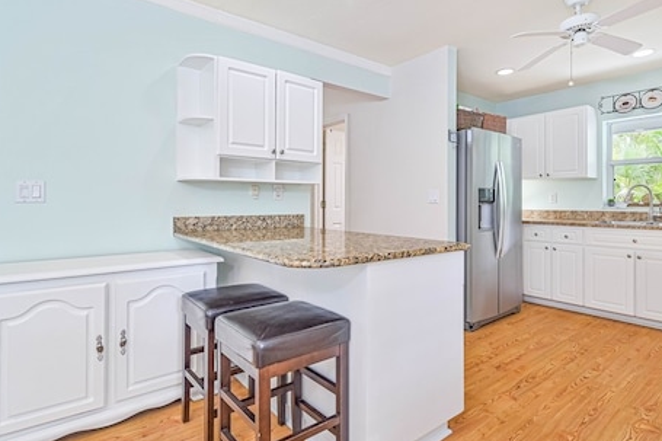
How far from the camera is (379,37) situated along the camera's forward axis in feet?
9.99

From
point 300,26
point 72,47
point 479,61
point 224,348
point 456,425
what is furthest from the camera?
point 479,61

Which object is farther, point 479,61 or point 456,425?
point 479,61

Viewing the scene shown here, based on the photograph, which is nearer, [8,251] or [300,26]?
[8,251]

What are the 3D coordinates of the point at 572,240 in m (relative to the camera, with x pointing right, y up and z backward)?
(2.43, -0.20, -3.65)

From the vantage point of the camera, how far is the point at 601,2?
235 centimetres

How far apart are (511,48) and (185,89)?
263 cm

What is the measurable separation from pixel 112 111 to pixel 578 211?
14.9 feet

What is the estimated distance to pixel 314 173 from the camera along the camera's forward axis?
3.06 metres

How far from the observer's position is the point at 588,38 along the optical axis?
92.1 inches

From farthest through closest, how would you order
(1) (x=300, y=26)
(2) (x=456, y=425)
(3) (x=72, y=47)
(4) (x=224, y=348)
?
(1) (x=300, y=26) > (3) (x=72, y=47) > (2) (x=456, y=425) > (4) (x=224, y=348)

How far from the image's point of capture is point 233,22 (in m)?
2.79

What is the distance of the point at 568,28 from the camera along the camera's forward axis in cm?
229

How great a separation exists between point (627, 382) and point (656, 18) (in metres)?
2.54

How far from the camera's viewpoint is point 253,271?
2.30 m

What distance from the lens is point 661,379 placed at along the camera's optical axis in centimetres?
228

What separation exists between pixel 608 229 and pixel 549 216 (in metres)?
1.10

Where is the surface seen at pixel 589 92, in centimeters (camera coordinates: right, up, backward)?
(295, 145, -409)

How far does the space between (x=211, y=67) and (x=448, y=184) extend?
2.03 m

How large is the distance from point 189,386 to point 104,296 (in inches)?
24.3

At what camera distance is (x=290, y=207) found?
315cm

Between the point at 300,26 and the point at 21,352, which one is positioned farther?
the point at 300,26

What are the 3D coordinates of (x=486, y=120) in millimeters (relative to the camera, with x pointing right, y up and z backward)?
(1595, 1021, -3774)
